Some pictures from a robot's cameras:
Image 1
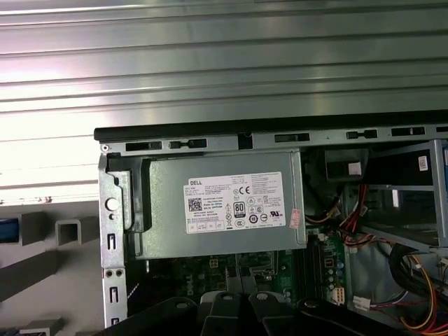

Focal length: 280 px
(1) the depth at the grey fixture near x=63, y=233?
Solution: 328mm
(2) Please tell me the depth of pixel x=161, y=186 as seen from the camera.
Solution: 215mm
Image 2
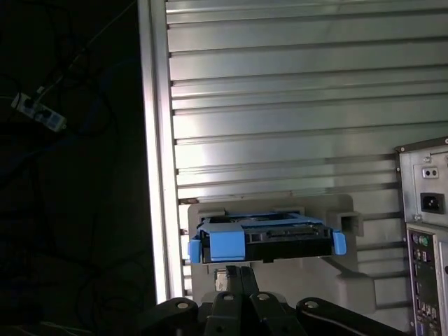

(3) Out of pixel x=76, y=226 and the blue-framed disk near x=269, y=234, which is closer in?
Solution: the blue-framed disk near x=269, y=234
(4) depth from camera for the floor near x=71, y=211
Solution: 1168mm
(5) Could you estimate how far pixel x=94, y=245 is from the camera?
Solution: 1168mm
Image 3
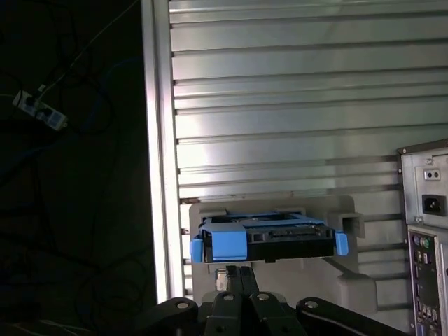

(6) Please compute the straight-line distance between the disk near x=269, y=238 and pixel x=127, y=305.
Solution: 1179mm
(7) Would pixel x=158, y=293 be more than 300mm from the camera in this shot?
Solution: yes
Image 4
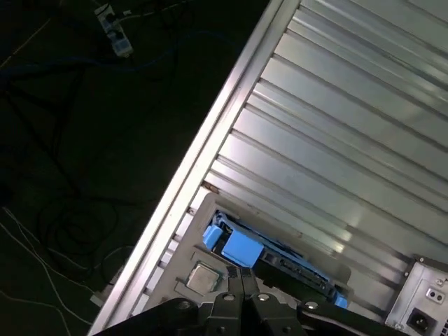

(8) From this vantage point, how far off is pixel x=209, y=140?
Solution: 371mm
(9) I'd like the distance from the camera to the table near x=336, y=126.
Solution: 376mm
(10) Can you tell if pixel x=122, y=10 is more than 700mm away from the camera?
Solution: yes
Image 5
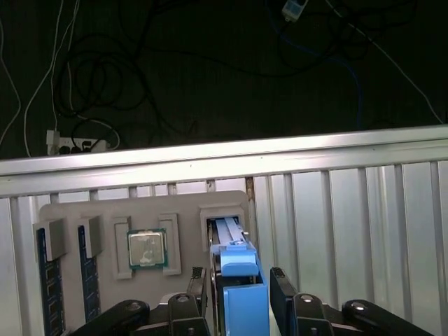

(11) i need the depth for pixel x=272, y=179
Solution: 287mm
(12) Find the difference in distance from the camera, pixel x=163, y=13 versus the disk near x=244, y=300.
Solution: 962mm
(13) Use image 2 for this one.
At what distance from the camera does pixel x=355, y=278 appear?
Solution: 224mm
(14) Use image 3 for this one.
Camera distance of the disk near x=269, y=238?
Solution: 212mm
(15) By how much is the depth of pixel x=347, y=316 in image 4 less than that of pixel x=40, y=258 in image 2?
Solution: 1055mm
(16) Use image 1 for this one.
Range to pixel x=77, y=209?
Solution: 365mm
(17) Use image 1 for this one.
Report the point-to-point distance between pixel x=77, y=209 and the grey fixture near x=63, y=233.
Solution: 44mm
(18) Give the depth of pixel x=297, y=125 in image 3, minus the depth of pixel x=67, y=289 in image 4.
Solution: -804mm
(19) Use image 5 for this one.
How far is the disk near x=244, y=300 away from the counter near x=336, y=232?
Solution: 197mm
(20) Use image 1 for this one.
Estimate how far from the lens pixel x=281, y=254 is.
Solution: 356mm
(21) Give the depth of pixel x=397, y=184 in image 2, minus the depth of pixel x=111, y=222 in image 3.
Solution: -802mm
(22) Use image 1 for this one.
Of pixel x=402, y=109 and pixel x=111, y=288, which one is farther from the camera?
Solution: pixel x=402, y=109
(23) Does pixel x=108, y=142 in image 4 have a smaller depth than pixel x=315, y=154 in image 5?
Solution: no
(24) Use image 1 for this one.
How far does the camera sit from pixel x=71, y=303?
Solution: 358mm
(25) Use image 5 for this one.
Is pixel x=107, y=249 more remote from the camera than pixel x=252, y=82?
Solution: no
